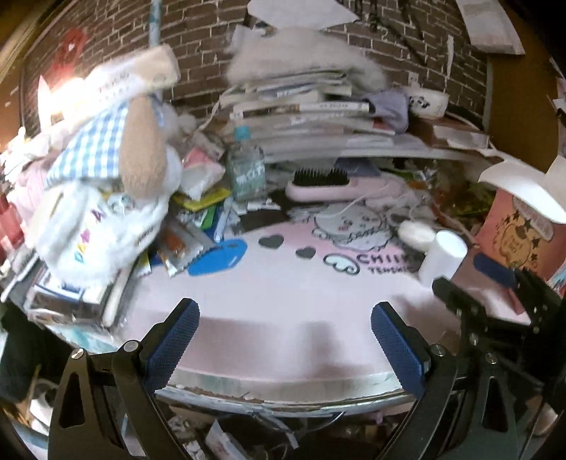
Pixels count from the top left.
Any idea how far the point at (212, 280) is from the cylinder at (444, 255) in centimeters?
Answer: 23.0 cm
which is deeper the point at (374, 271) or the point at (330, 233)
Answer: the point at (330, 233)
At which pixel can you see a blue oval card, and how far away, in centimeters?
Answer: (219, 258), 22.8 cm
